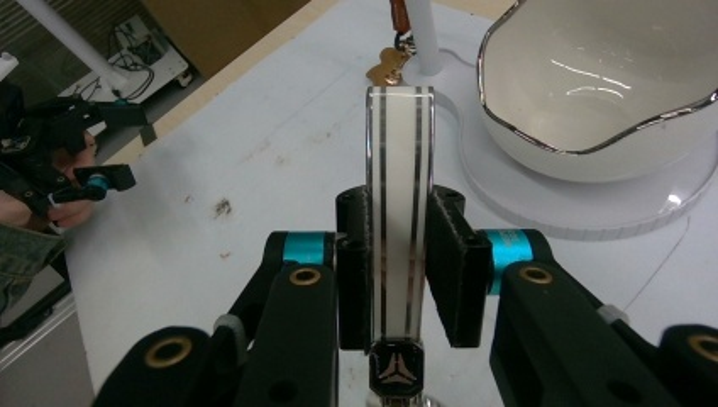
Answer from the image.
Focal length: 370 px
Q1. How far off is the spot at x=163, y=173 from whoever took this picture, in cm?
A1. 42.6cm

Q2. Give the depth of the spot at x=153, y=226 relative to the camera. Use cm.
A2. 38.2cm

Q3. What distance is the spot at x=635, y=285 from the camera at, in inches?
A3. 8.6in

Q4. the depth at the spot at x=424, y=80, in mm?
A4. 348mm

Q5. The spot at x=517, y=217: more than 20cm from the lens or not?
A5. Yes

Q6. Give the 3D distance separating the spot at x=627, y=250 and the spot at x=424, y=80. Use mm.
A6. 216mm

